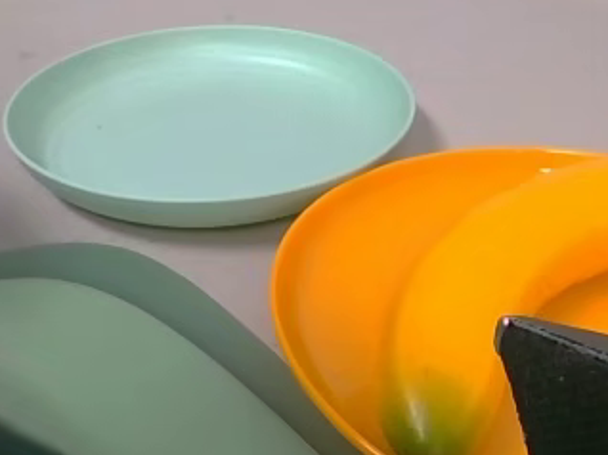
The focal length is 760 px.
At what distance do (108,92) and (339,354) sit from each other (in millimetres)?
240

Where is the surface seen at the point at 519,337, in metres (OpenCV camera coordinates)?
(0.027, 0.014, 0.101)

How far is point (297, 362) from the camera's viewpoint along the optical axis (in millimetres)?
218

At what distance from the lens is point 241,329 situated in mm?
254

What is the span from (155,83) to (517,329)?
355mm

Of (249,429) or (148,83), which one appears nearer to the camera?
(249,429)

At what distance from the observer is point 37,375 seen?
0.749ft

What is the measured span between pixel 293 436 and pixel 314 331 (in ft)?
0.13

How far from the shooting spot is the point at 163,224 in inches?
11.81

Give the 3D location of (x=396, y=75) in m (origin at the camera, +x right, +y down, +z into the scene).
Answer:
(0.043, -0.073, 0.389)

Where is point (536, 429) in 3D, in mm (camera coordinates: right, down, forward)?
(28, 25, 96)

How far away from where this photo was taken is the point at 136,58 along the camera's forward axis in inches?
16.99

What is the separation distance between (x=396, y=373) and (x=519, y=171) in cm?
14.8

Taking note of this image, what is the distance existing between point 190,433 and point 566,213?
144mm

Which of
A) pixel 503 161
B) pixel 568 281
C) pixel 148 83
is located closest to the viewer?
pixel 568 281

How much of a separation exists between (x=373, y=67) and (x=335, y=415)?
239 mm

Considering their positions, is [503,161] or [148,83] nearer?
[503,161]

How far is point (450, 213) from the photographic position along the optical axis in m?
0.31

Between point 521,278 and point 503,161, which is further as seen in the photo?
point 503,161

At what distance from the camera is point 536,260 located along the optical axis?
25.1cm

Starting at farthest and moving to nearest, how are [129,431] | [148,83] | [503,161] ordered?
[148,83] > [503,161] > [129,431]

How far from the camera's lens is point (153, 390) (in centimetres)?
22.6

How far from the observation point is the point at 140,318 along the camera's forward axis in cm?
25.4
